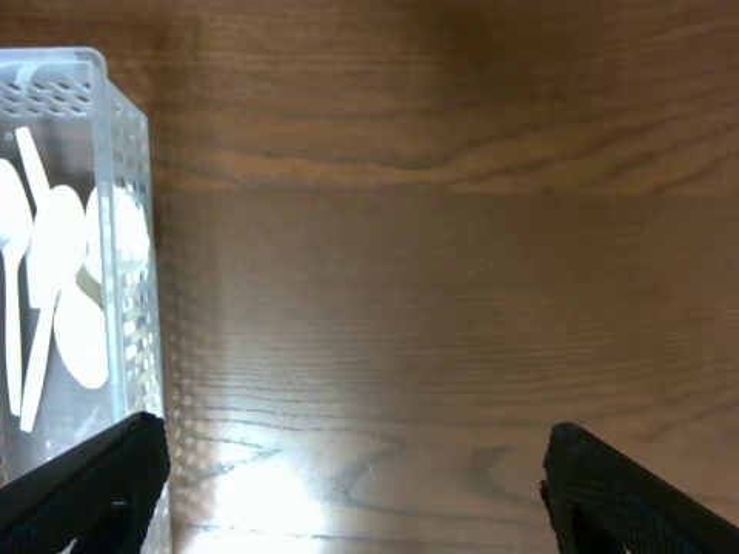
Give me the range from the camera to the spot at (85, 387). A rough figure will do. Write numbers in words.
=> thirty-three centimetres
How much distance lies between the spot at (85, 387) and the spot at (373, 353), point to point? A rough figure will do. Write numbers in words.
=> twenty centimetres
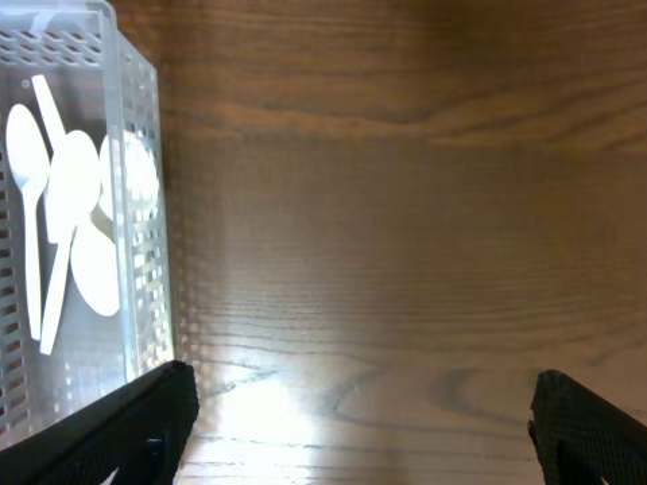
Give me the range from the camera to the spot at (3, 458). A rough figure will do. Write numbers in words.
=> six centimetres
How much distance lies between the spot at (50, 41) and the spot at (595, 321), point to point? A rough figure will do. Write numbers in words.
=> forty-four centimetres
